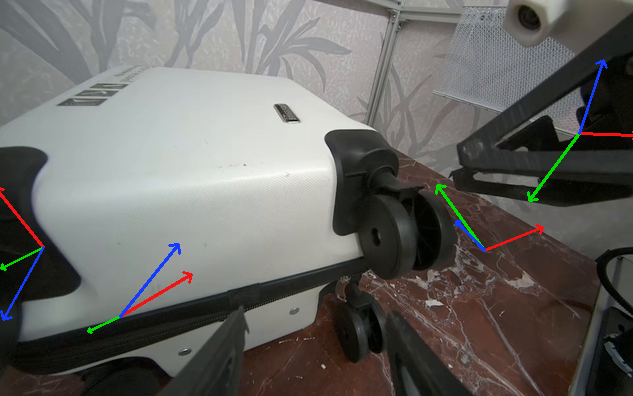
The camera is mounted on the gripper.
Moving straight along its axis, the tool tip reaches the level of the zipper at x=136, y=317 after 3.7 centimeters.
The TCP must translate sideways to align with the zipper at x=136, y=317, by 11.5 centimeters to the left.
